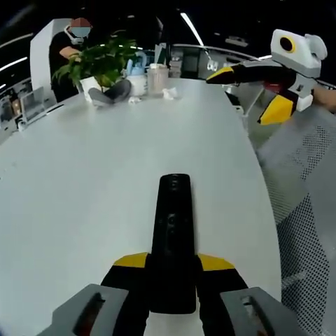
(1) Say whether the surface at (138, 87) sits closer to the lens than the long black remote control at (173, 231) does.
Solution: no
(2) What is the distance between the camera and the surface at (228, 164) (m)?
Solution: 0.226 m
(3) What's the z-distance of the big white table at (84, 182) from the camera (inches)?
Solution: 7.6 in
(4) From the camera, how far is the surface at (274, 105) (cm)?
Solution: 11.5 cm
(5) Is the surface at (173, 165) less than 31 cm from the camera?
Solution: yes
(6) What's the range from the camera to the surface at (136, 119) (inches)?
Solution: 14.5 in
